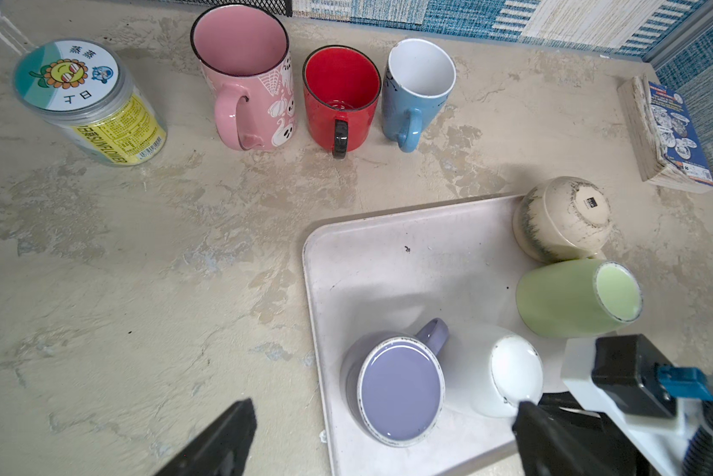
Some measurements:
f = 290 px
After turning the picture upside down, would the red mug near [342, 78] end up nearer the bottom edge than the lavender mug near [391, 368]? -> Yes
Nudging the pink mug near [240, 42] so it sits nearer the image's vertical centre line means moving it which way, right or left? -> Right
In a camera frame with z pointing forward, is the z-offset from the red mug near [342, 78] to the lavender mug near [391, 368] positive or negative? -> Negative
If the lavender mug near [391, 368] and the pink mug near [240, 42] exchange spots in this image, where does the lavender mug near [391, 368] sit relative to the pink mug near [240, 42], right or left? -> Left
